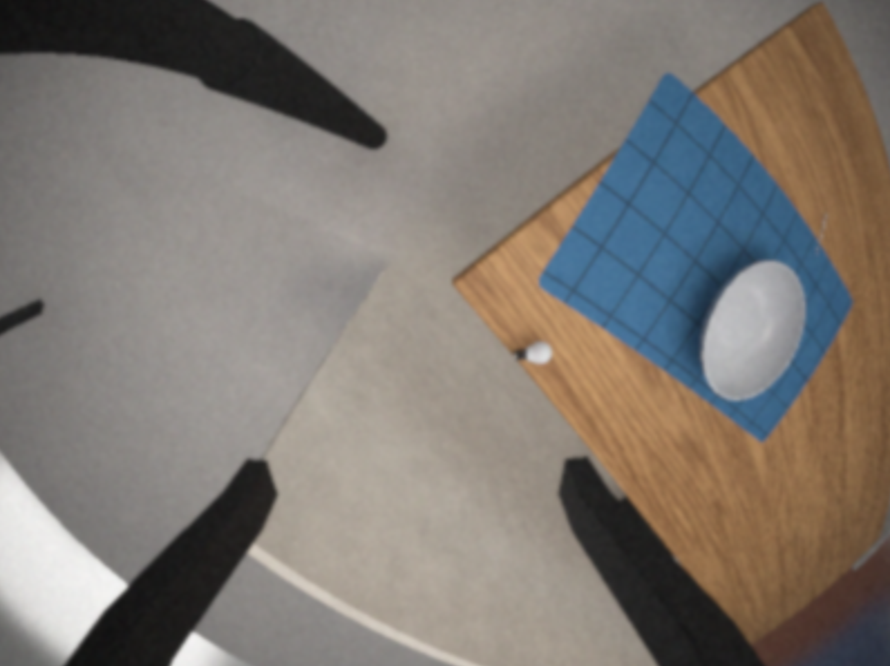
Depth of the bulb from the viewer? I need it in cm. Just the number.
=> 43.1
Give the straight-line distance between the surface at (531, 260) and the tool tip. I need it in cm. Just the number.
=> 32.7
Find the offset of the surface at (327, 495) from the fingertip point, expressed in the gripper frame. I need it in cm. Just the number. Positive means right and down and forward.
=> [-11.4, +21.5, +21.0]
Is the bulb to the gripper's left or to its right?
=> right
